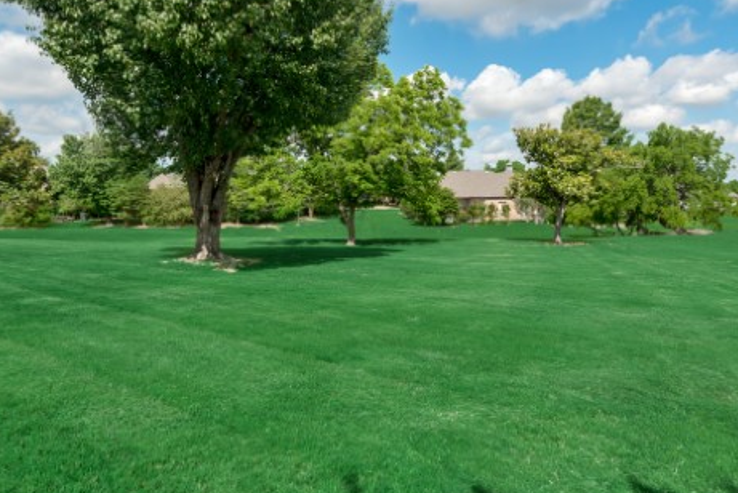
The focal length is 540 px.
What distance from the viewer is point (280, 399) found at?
220 inches

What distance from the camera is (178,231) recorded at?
45532mm

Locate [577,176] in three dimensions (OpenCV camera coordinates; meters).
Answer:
(12.79, -4.35, 32.52)

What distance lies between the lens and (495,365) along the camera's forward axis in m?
6.84

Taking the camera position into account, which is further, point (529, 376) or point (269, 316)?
point (269, 316)

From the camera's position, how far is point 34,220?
4712 centimetres

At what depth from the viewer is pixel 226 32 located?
506 inches

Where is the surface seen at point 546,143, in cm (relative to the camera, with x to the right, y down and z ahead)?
(1117, -656, 3310)

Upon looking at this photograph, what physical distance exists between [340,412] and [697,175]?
159ft

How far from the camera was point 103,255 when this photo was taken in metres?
21.6

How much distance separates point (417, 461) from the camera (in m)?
4.25

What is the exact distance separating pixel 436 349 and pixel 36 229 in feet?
147

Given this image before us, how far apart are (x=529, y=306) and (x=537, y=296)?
1438 mm

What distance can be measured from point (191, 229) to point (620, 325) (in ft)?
144

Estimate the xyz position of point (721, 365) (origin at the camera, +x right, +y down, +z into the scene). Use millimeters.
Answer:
(4499, 1497, 6937)

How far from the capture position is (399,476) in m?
4.03

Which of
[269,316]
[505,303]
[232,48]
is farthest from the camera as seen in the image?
[232,48]

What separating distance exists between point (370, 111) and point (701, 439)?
27478mm

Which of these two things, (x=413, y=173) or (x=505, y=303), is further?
(x=413, y=173)

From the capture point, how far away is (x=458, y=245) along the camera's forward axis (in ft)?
104

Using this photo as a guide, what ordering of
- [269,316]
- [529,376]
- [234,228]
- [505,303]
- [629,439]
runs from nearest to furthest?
[629,439]
[529,376]
[269,316]
[505,303]
[234,228]

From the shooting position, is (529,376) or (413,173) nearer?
(529,376)

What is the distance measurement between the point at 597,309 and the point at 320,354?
631cm
